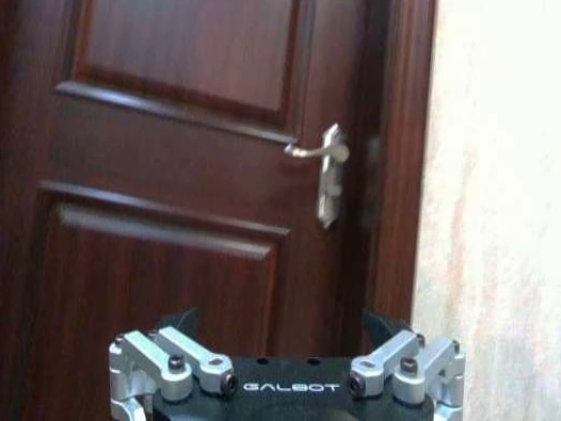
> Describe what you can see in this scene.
A dark reddish-brown door with raised panels and a silver lever handle fills most of the view, with its frame to the right. Beyond the frame is a pale, lightly mottled wall. A black and silver gripper is visible along the bottom edge.
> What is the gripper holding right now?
Nothing, it looks empty.
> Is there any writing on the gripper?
Yes, there is white lettering on its dark body.
> So how far away from us is the dark door at pixel (185, 156) in this picture (inches)? Digits only.
25
> From this vantage point, how far off is the spot at pixel (459, 54) (inches)? Digits only.
25
> At what distance from the camera does the spot at pixel (416, 117) appear (inches)? Digits only.
23
> How far away from the viewer does the spot at pixel (27, 148) sit (inches)? Digits only.
22
